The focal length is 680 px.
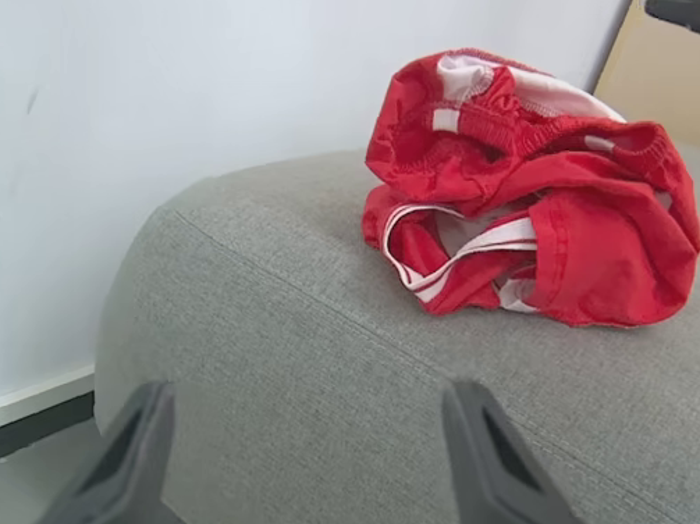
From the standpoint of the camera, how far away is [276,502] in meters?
0.423

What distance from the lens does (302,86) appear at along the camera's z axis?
30.02 inches

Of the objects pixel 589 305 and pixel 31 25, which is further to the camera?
pixel 31 25

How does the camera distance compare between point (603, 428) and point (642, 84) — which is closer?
point (603, 428)

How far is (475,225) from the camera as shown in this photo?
441 millimetres

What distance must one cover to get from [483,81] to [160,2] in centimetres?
29.3

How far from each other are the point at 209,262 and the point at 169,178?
240 millimetres

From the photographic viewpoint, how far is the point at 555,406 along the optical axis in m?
0.369

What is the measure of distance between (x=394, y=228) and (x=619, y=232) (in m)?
0.131

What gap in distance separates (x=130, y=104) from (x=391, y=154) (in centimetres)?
27.4

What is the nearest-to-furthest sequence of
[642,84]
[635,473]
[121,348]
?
[635,473] < [121,348] < [642,84]

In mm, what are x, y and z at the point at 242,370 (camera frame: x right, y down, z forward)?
(-68, 70, 428)

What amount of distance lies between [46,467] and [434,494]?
429mm

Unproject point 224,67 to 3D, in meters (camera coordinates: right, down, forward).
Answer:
(-0.117, -0.180, 0.663)

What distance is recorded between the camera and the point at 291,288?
1.407 feet

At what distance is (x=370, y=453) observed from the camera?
38.6 cm

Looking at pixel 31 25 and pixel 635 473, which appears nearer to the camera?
pixel 635 473

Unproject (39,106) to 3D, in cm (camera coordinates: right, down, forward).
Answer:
(-23.5, -11.8, 52.2)

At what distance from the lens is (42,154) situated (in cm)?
54.1

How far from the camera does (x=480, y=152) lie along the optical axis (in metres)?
0.436

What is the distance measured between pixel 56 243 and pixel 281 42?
0.301 metres

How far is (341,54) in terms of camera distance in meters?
0.794

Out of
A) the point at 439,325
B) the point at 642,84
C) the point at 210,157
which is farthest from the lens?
the point at 642,84
